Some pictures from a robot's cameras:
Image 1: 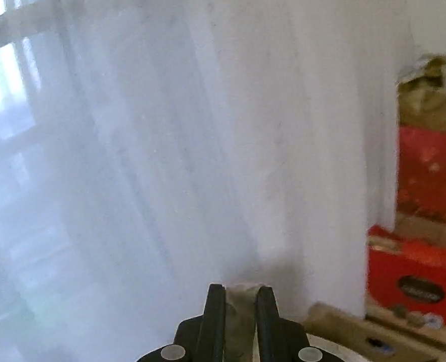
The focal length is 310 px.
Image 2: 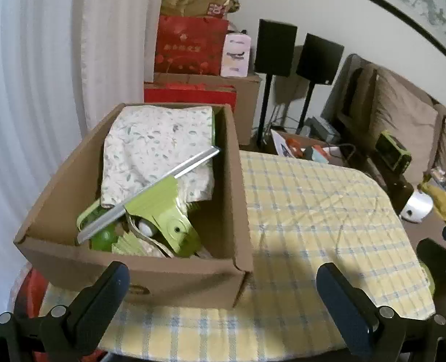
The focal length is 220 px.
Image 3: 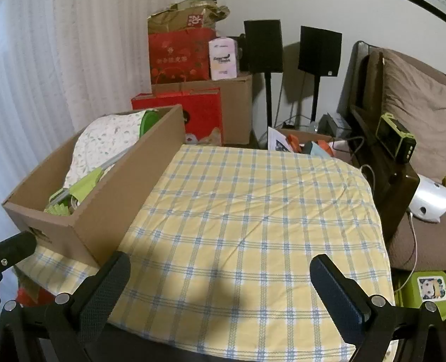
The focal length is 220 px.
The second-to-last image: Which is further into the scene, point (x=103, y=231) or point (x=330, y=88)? point (x=330, y=88)
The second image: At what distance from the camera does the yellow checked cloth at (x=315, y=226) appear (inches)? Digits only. 13.1
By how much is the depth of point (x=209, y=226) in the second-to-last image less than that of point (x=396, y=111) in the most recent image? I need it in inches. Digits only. 13.2
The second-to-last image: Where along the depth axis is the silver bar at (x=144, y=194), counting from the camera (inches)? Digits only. 10.6
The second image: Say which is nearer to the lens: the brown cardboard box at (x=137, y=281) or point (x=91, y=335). point (x=91, y=335)
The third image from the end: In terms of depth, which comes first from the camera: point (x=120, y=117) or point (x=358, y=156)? point (x=120, y=117)
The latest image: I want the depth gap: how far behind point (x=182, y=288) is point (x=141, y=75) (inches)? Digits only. 19.2
